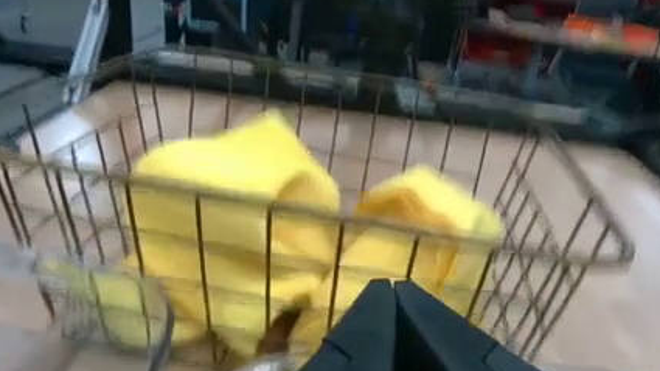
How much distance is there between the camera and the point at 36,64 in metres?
0.70

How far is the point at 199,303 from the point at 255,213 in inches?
2.32

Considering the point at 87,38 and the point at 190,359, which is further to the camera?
the point at 87,38

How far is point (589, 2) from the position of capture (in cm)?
342.4

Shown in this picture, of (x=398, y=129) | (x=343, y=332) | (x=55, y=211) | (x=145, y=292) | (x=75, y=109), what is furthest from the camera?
(x=398, y=129)

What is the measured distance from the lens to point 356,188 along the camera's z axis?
492 mm

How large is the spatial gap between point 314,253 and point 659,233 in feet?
1.26

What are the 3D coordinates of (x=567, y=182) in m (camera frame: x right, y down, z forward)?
(0.274, -0.003, 0.572)

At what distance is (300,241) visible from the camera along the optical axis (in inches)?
11.34

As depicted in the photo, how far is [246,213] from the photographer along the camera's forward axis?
0.841ft

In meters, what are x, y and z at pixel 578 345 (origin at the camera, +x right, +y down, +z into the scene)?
(0.164, 0.106, 0.321)

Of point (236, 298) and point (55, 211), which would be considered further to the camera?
point (55, 211)

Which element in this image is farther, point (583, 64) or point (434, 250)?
point (583, 64)

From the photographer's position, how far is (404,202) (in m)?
0.29

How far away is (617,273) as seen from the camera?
40.6 centimetres

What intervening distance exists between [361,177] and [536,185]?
20.0 cm

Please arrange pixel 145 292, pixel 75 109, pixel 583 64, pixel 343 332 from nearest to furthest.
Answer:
pixel 343 332 → pixel 145 292 → pixel 75 109 → pixel 583 64

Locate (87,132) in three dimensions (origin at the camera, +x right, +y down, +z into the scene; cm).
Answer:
(-25.1, -5.4, 53.4)

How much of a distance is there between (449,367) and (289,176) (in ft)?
0.69

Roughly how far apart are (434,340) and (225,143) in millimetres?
271

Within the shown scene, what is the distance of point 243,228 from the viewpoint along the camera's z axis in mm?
260

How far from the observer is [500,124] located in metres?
0.71

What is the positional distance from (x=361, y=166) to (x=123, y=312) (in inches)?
12.87
